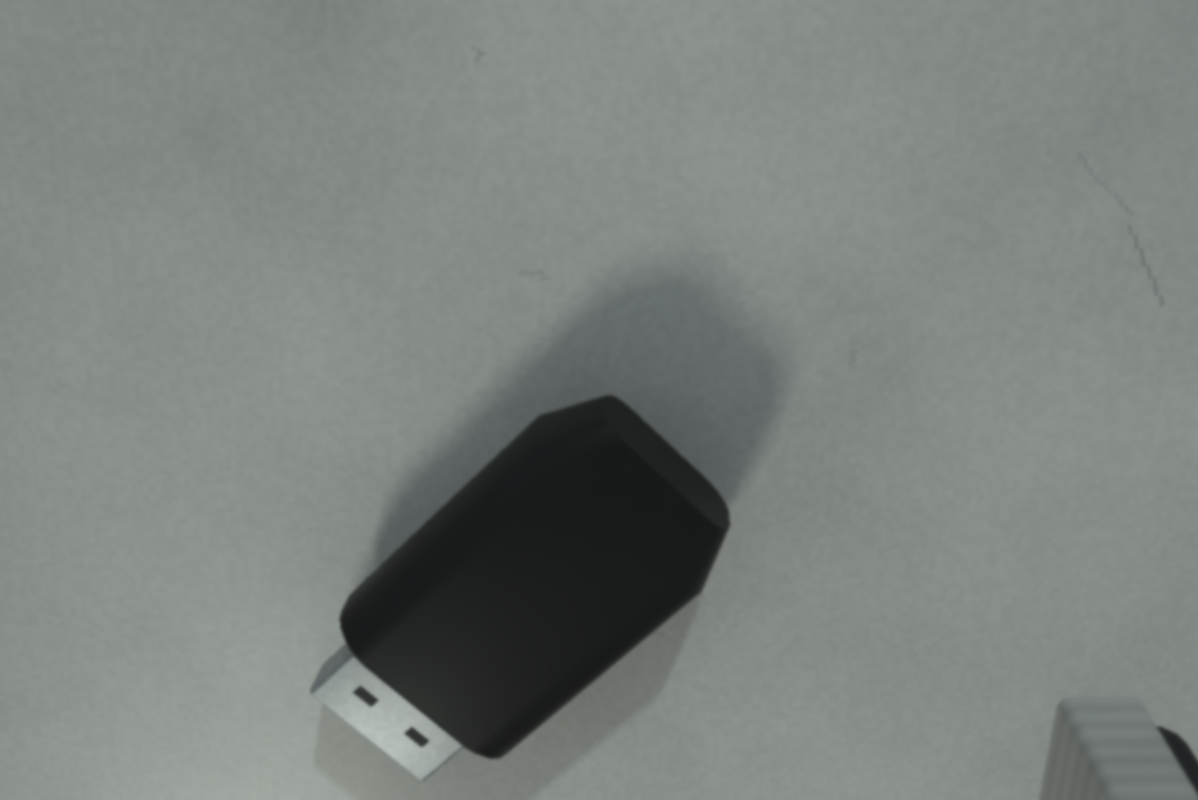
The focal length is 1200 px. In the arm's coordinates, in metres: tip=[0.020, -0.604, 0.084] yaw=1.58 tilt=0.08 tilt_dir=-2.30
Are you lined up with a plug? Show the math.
Plug: pixel (523, 587)
Spot straight below the gripper: (520, 555)
Gap right in the image ≈ 0.001 m
Gap up in the image ≈ -0.004 m
Image right, in the arm's axes = (cos(yaw), sin(yaw)) = (cos(1.58), sin(1.58)) = (-0.009, 1.000)
Image up, in the arm's axes = (-sin(yaw), cos(yaw)) = (-1.000, -0.009)
Move = gap right * image right + gap up * image up = 0.001 * (-0.009, 1.000) + (-0.004) * (-1.000, -0.009) = (0.004, 0.001) m
Target = tip + move = (0.020, -0.604) + (0.004, 0.001) = (0.024, -0.603) m
Distance to move = sqrt(0.004^2 + 0.001^2) = 0.004 m
Lined up (within 0.02 m)? 0.004 < 0.02, so yes
